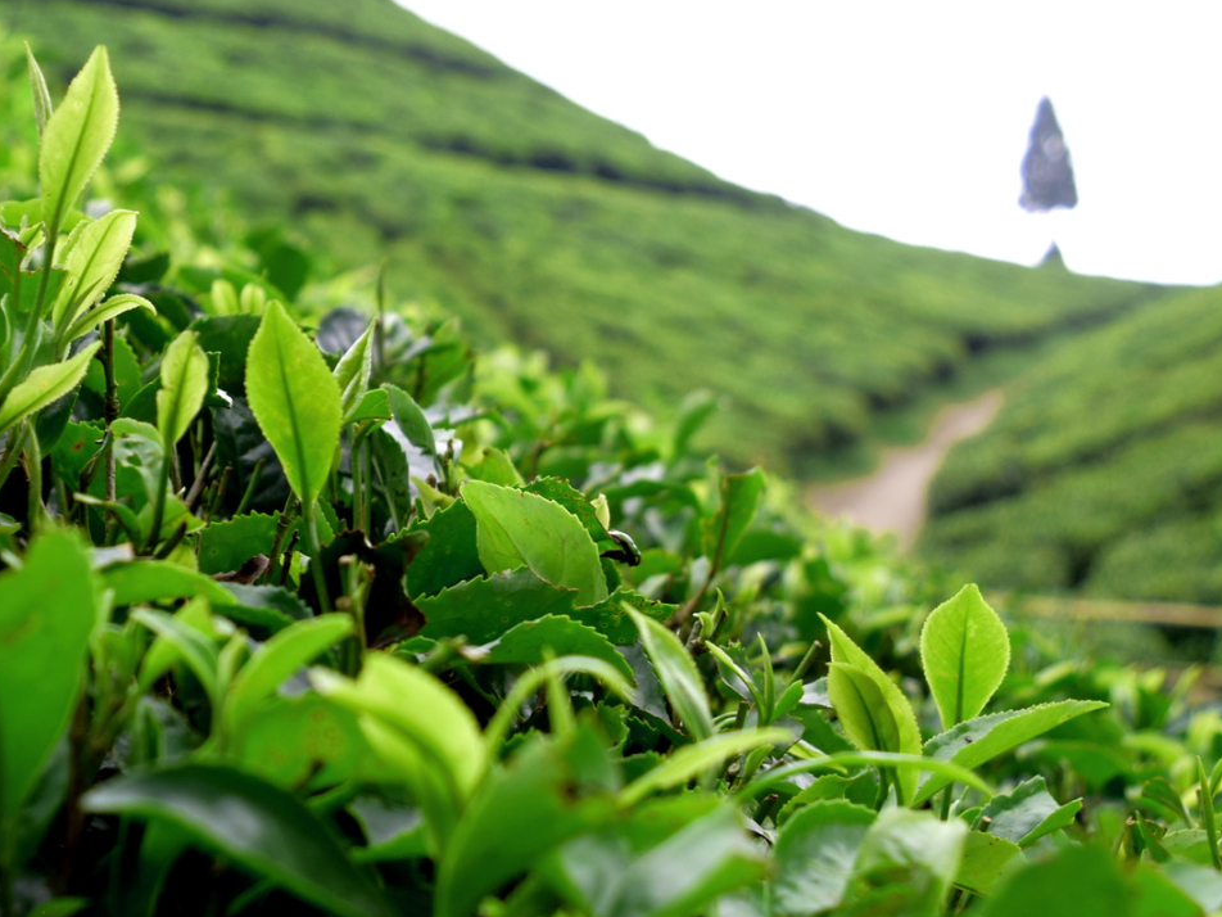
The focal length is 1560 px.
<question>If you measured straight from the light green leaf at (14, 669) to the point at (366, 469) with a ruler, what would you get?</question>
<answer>0.087 m</answer>
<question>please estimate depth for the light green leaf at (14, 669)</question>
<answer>0.276 m</answer>
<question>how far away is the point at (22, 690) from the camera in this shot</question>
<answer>0.277 m</answer>
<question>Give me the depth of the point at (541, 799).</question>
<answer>0.272 m</answer>
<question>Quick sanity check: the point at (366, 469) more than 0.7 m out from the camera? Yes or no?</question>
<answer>No</answer>
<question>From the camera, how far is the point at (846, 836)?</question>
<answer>0.293 m</answer>
